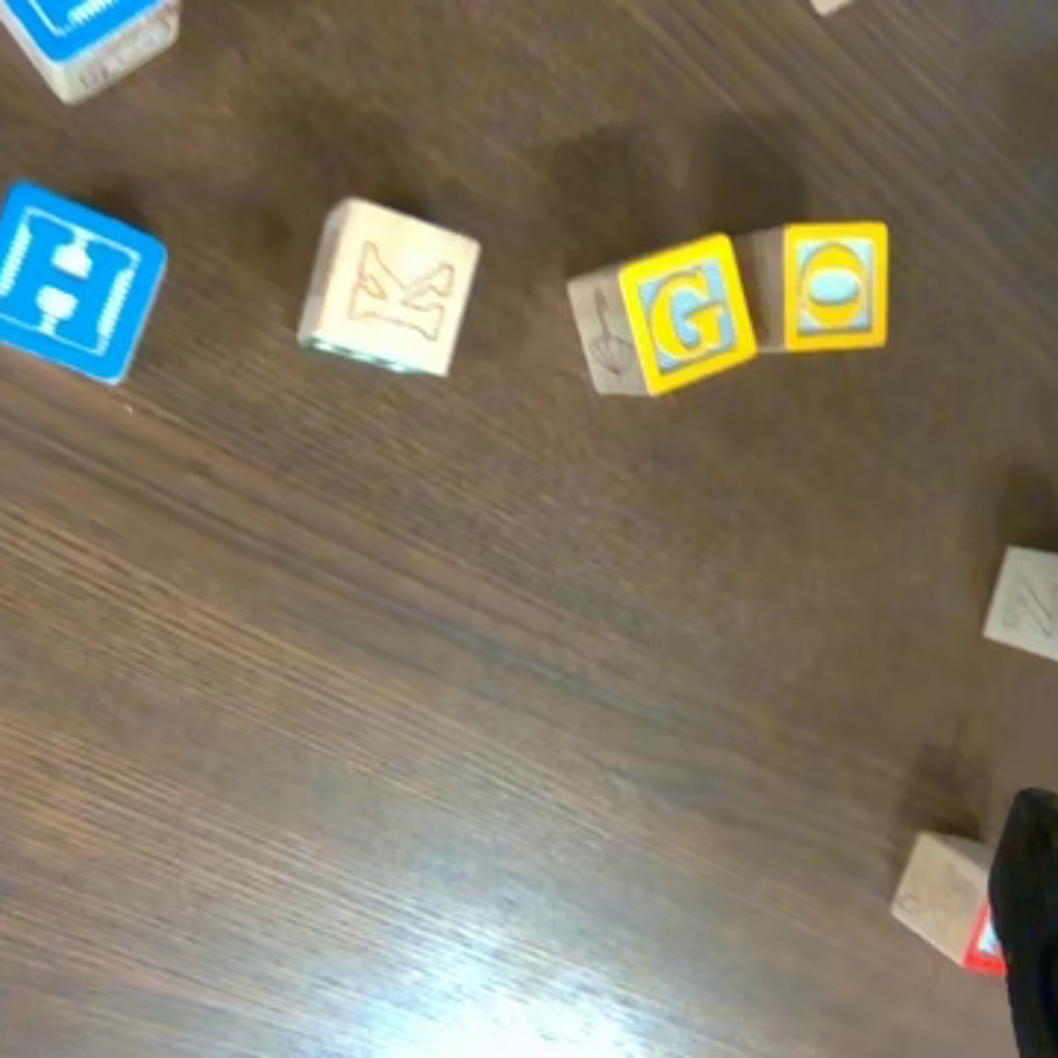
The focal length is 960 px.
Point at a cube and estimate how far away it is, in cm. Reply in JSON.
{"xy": [72, 268], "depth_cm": 18.5}
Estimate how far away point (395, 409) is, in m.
0.238
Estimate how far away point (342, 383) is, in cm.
23.3
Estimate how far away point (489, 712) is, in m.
0.258
